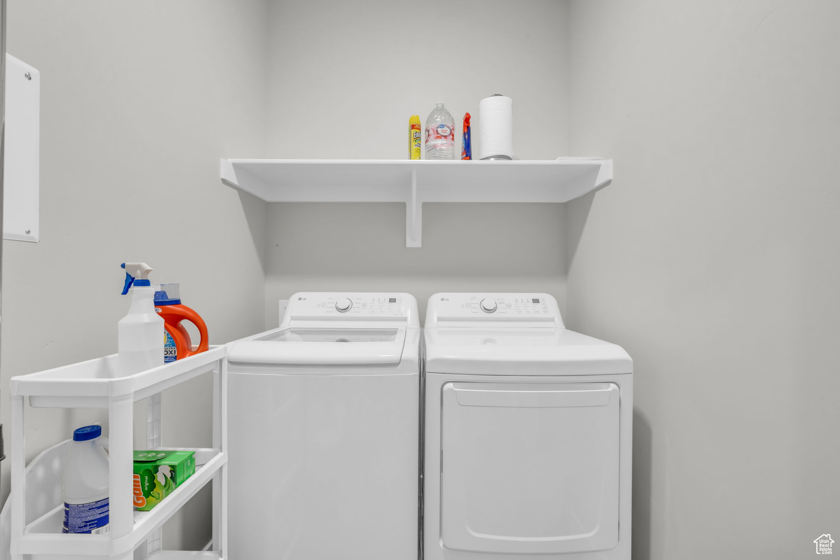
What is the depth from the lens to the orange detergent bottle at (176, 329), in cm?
85.4
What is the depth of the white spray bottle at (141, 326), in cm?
75.9
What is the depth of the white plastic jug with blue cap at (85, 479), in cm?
70.4
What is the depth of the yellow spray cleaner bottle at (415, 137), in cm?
167.6
